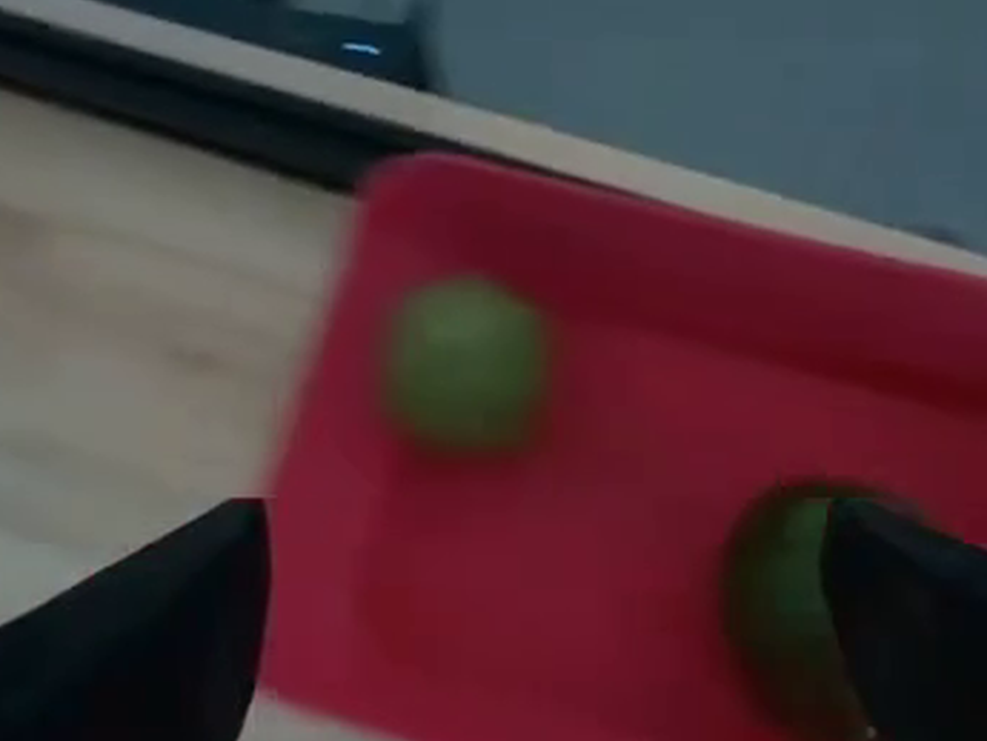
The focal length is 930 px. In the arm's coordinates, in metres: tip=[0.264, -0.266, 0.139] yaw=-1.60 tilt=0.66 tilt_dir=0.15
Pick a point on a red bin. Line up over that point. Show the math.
Red bin: pixel (745, 476)
Where the gripper would land: (584, 601)
Error right in the picture: about 0.045 m
Error up in the picture: about 0.033 m
Picture right, in the arm's axes = (cos(yaw), sin(yaw)) = (cos(-1.60), sin(-1.60)) = (-0.029, -1.000)
Picture up, in the arm's axes = (-sin(yaw), cos(yaw)) = (1.000, -0.029)
Move = error right * picture right + error up * picture up = 0.045 * (-0.029, -1.000) + 0.033 * (1.000, -0.029) = (0.032, -0.046) m
New position = tip + move = (0.264, -0.266) + (0.032, -0.046) = (0.296, -0.312) m
Distance to move = sqrt(0.032^2 + (-0.046)^2) = 0.056 m
Already lined up (within 0.02 m)? 0.056 >= 0.02, so no
